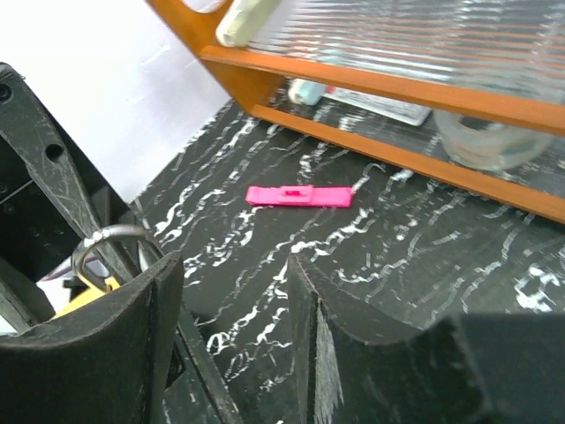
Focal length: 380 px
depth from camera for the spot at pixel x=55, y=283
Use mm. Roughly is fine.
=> Somewhere near 459 mm.
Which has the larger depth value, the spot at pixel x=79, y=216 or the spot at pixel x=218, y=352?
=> The spot at pixel x=218, y=352, I'd say.
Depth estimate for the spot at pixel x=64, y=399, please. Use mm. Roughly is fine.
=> I'd say 54 mm.
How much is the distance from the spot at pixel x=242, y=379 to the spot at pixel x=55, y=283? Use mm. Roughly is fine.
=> Somewhere around 264 mm.
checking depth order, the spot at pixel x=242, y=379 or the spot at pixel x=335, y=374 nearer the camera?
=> Closer: the spot at pixel x=335, y=374
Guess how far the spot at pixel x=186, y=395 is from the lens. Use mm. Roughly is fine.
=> I'd estimate 498 mm.
